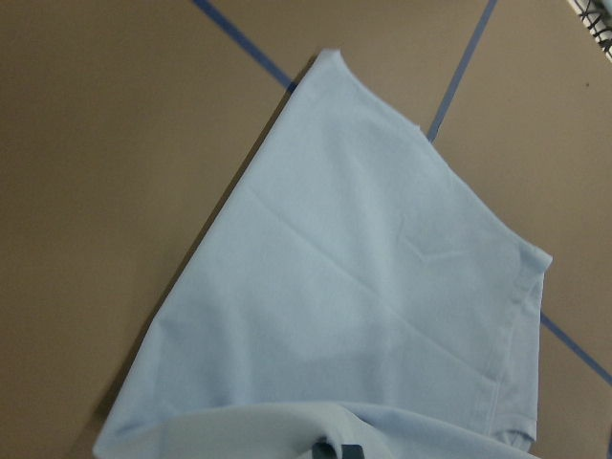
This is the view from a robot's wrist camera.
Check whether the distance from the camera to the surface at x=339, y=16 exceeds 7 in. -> Yes
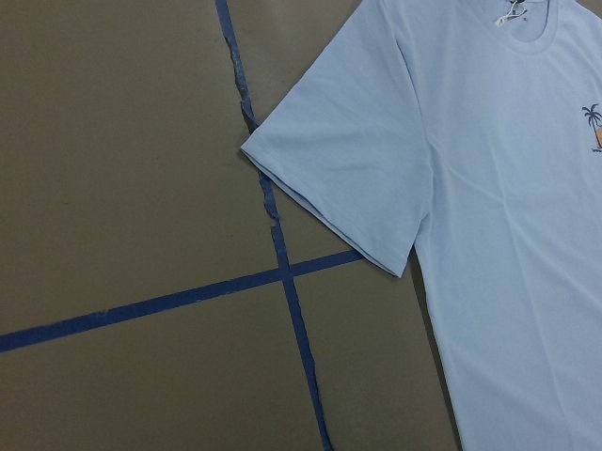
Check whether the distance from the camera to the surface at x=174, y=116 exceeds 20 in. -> No
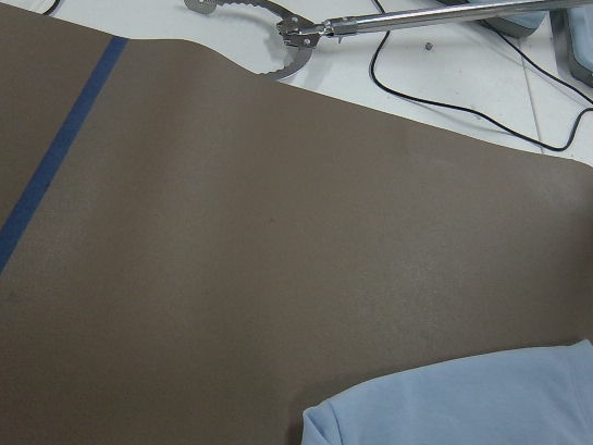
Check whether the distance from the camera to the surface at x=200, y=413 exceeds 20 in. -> No
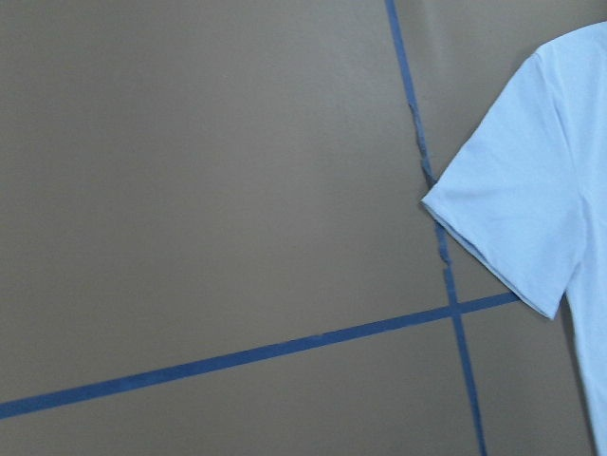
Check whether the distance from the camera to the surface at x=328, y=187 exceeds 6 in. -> Yes
